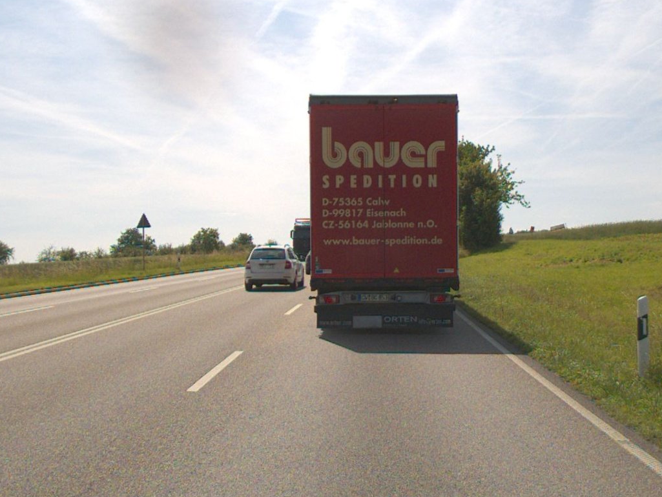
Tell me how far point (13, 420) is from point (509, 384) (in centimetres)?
519

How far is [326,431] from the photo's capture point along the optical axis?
865cm

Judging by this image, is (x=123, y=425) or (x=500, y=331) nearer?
(x=123, y=425)

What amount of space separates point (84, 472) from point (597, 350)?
900 centimetres

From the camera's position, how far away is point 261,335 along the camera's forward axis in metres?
17.8

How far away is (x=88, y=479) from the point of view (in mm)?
6883

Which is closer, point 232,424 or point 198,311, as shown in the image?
point 232,424

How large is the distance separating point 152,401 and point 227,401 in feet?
2.43

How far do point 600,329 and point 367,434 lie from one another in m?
10.6

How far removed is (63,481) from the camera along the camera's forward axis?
6835 mm

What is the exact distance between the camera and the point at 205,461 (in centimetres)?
727

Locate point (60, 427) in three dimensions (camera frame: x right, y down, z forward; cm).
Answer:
(-230, 145, 896)

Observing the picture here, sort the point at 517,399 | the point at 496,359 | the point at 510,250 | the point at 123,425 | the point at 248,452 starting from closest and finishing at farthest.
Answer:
the point at 248,452, the point at 123,425, the point at 517,399, the point at 496,359, the point at 510,250

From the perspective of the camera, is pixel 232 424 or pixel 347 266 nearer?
pixel 232 424

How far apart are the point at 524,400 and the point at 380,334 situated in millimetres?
7490

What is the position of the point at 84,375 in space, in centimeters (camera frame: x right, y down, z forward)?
(-290, 142, 1240)

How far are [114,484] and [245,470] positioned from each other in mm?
865

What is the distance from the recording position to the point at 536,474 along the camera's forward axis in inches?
275

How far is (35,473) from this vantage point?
7.09 meters

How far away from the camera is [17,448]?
7954 mm

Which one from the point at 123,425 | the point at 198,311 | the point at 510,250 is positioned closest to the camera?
the point at 123,425

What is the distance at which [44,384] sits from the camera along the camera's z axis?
457 inches

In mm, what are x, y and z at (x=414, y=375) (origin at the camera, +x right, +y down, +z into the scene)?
(982, 1407, 12121)
